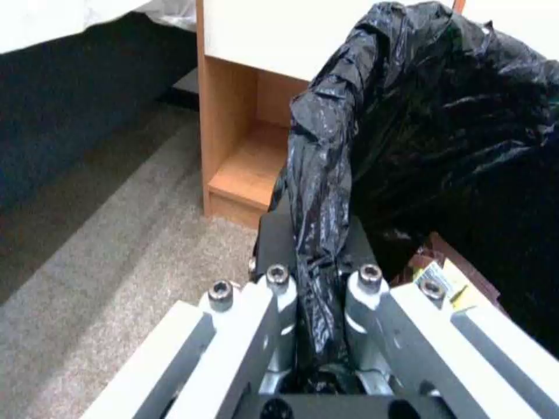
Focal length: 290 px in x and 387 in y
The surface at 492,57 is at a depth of 15.3 centimeters.
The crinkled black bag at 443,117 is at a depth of 17.5 centimeters.
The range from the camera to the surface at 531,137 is 17.4 centimeters.
